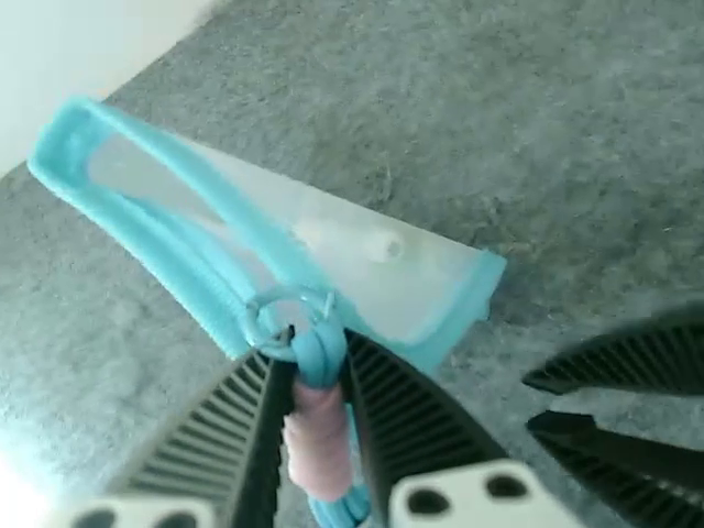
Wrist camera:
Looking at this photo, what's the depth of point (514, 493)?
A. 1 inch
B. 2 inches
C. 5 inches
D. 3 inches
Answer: D
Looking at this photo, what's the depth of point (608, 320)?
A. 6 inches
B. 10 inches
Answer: B
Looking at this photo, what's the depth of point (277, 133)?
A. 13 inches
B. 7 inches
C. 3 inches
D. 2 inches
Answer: A
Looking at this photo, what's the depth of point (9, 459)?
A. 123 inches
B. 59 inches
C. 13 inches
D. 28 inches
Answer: C
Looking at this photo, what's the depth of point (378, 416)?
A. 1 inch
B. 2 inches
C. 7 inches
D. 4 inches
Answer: D
